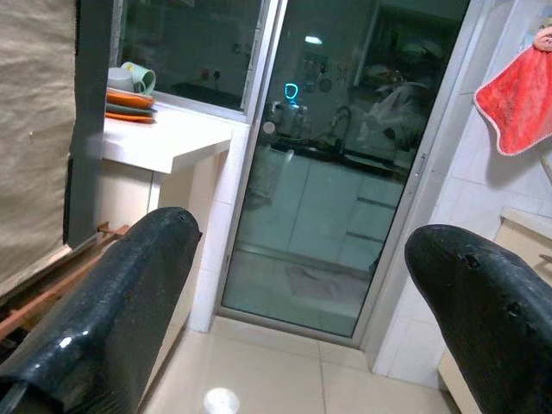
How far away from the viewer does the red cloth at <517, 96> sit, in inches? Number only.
35.3
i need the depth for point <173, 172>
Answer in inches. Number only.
26.2
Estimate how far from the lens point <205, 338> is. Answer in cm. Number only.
128.4
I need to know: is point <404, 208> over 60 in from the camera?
nope
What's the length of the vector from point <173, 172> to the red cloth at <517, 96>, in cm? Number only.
88.5
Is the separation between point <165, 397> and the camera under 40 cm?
nope
